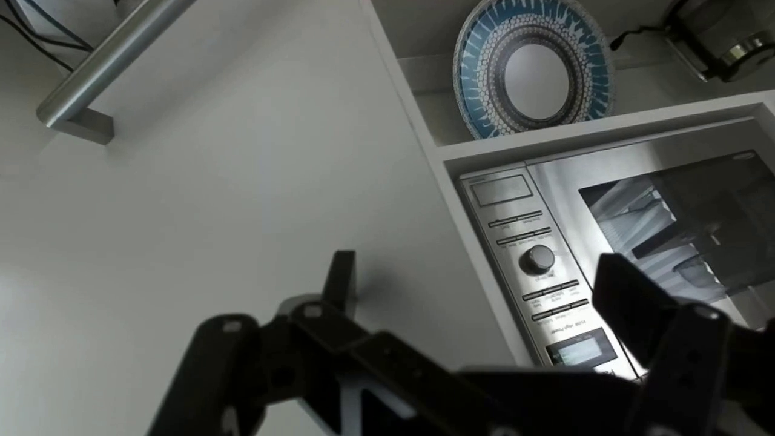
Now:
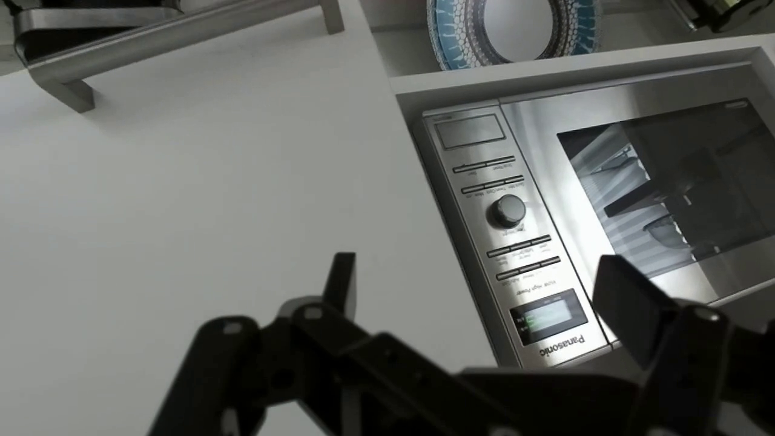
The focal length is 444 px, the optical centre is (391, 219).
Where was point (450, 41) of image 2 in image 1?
[475, 103]
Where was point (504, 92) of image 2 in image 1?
[530, 155]
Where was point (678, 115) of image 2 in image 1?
[689, 168]
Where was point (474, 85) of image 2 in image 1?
[503, 150]
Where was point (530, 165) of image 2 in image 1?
[556, 218]
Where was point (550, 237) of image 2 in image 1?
[578, 282]
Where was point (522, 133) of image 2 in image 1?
[547, 190]
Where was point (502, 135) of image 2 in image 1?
[530, 193]
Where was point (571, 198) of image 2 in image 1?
[595, 246]
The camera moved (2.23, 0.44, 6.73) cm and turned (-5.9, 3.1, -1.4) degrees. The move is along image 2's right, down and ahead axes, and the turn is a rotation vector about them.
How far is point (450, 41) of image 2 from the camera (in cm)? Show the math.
In image 1: (475, 103)
Lens distortion: small
Without the rotation = (475, 103) rotated by (5.9, -3.1, 1.4) degrees = (456, 56)
Disparity in y = 56 - 41 = 15 px
Pixels from centre = 56 - 219 = -163 px
Depth = (focal length · move down - pixels from centre · move ahead) / disparity = (444 · 0.44 - (-163) · 6.73) / 15 = (195.36 - (-1096.99)) / 15 = 1292.35 / 15 = 86.2 cm
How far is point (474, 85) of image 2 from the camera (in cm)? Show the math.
In image 1: (503, 150)
Lens distortion: small
Without the rotation = (503, 150) rotated by (5.9, -3.1, 1.4) degrees = (482, 106)
Disparity in y = 106 - 85 = 21 px
Pixels from centre = 106 - 219 = -113 px
Depth = (focal length · move down - pixels from centre · move ahead) / disparity = (444 · 0.44 - (-113) · 6.73) / 21 = (195.36 - (-760.49)) / 21 = 955.85 / 21 = 45.5 cm
